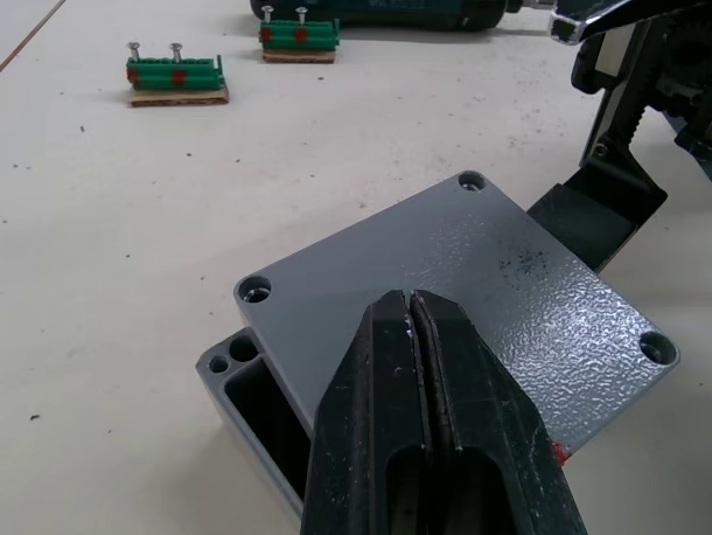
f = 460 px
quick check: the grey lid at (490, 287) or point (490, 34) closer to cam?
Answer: It looks like the grey lid at (490, 287) is nearer.
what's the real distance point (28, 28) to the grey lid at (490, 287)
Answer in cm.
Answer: Straight line: 32.0 centimeters.
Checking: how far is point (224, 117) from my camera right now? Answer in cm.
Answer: 23.3 centimeters or so.
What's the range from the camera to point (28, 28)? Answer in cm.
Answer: Estimated at 27.7 centimeters.
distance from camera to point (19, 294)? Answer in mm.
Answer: Approximately 161 millimeters.
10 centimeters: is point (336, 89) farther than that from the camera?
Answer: yep
